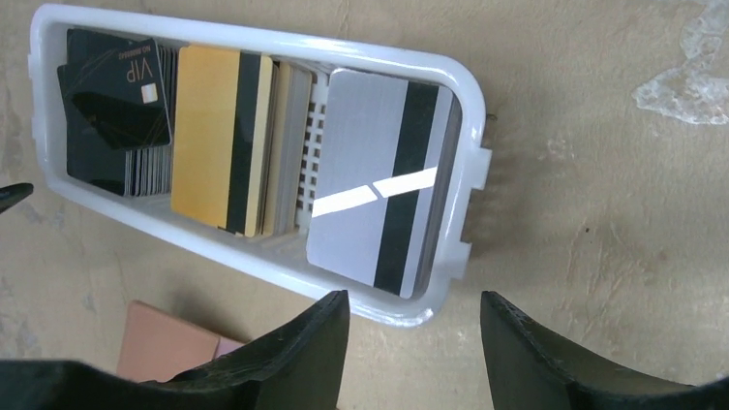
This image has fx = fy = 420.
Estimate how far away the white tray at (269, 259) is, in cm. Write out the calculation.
True span ≈ 11.1 cm
Edge pixels: (231, 267), (270, 31)
Span in the image = sqrt((270 - 231)^2 + (267 - 31)^2) = 239 px
Depth = focal length * true span / span in the image = 420 * 11.1 / 239 = 19.5 cm
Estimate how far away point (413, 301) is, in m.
0.174
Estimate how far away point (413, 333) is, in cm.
21.8
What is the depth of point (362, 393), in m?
0.238
